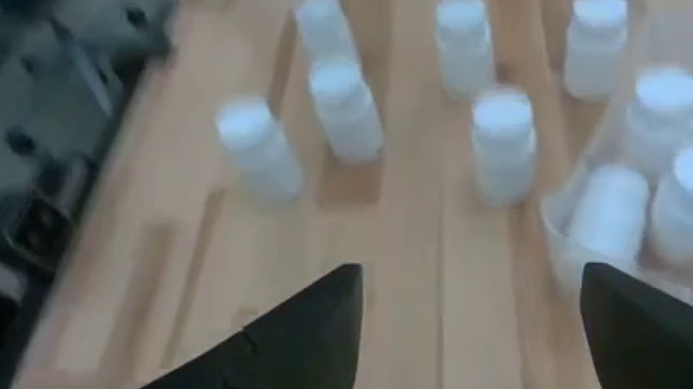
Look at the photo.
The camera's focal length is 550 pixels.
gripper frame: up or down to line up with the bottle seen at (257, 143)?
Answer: down
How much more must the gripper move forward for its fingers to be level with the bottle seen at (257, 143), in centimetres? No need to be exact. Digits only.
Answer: 24
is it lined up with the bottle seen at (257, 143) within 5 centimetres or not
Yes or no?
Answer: no
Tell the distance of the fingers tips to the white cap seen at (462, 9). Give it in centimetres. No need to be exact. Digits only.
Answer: 31
